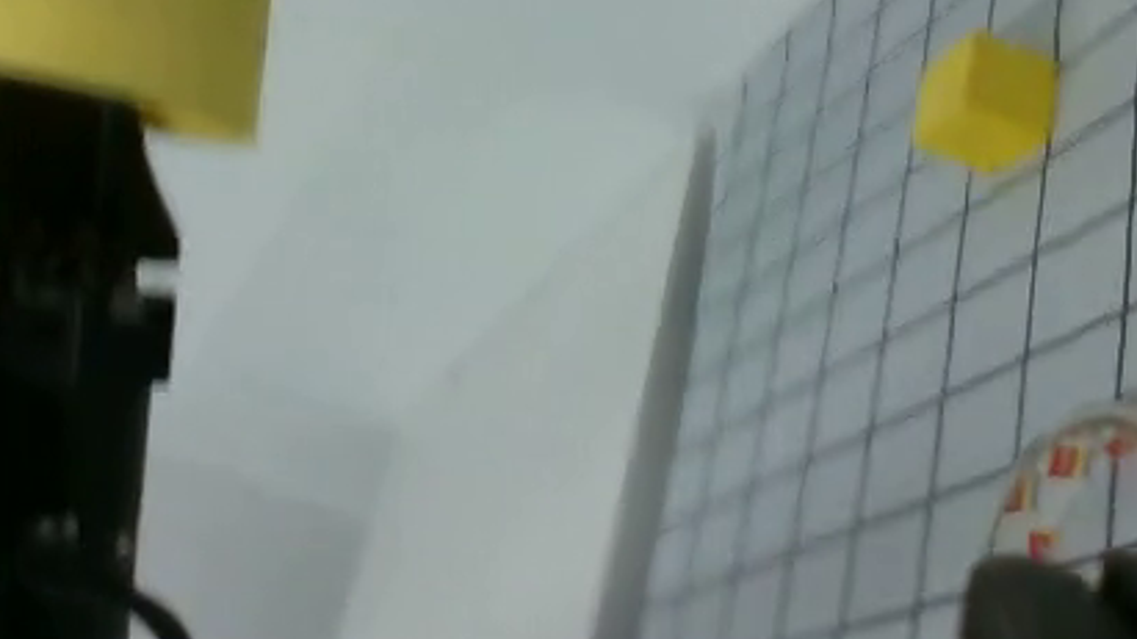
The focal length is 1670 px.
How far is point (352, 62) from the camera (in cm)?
108.9
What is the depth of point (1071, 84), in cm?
59.7
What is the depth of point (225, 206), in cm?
129.9
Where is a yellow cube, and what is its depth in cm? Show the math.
Pixel: (986, 103)
Edges: (922, 81), (1050, 126)
Size in the image = sqrt((1050 - 922)**2 + (126 - 81)**2) = 136 px
Physical size ~ 5.0 cm
Distance = focal length * physical size / size in the image = 1670 * 5.0 / 136 = 61.4 cm
